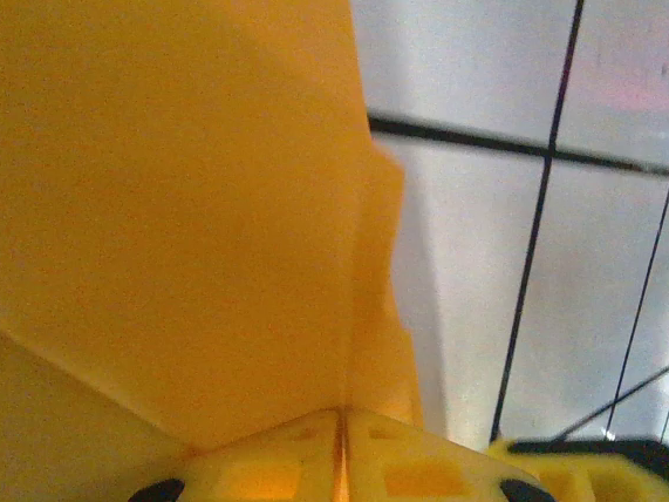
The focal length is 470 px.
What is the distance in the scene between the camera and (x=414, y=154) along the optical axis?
90 mm

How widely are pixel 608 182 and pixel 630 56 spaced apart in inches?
1.45

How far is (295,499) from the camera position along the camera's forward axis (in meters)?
0.059

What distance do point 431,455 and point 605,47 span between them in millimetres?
119

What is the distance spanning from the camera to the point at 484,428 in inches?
5.24

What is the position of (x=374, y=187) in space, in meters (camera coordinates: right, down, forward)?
(0.007, -0.011, 0.083)

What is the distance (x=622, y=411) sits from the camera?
21.4 cm

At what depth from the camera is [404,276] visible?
0.316ft

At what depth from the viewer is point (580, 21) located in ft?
0.379

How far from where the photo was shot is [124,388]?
6.3 cm

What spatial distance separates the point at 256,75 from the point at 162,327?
0.038m

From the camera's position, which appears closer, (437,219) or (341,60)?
(341,60)

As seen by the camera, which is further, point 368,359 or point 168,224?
point 368,359

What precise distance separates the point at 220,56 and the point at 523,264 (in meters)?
0.096

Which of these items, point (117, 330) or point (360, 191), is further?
point (360, 191)

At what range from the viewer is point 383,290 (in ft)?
0.297

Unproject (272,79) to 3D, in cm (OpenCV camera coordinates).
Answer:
(-0.9, -2.5, 6.7)

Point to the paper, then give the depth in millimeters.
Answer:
[158, 211], 60 millimeters
